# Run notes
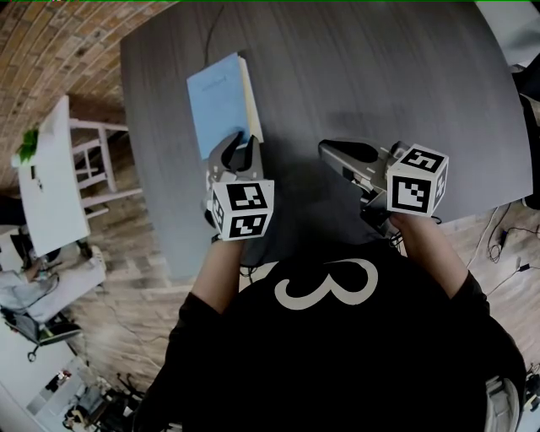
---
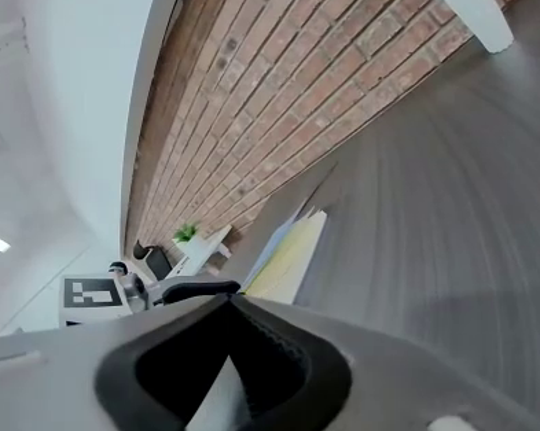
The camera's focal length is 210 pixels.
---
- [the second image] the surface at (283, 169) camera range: 735 mm
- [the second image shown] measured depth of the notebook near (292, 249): 369 mm
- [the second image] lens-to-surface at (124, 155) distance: 896 mm
